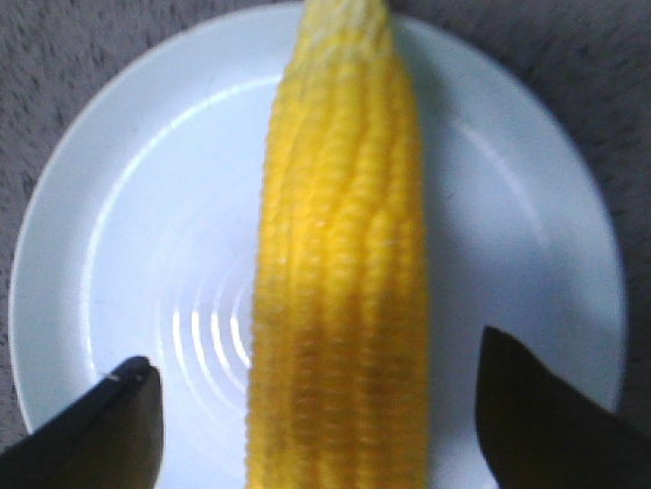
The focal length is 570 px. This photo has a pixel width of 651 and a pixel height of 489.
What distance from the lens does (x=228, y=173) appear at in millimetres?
188

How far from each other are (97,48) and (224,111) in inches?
2.20

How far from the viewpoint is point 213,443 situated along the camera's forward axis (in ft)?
0.629

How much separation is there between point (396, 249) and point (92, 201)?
11.0cm

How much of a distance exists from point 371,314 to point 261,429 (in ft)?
0.130

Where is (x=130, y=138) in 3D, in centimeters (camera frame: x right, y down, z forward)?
(-6.3, -3.4, 18.4)

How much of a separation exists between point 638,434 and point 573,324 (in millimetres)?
95

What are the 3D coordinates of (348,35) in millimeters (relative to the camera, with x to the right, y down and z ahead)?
(6, -53, 146)

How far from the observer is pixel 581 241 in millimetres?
164

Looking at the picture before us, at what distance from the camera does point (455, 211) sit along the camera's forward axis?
0.177 m

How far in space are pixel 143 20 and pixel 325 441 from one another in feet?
0.496

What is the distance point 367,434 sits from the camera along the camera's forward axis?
13.2 cm

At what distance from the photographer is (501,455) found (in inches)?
4.24

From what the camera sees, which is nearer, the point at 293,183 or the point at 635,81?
the point at 293,183

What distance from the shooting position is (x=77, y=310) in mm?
197

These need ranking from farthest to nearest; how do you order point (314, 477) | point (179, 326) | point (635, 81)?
point (179, 326), point (635, 81), point (314, 477)

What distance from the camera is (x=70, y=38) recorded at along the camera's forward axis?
20.1 cm

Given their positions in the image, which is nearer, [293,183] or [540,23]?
[293,183]

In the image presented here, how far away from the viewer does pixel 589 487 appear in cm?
7.7

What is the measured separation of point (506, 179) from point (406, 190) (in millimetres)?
41

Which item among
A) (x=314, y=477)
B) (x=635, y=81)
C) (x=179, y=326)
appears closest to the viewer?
(x=314, y=477)

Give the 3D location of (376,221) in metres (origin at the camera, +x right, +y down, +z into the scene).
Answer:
(0.012, -0.005, 0.139)

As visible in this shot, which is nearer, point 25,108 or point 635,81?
point 635,81
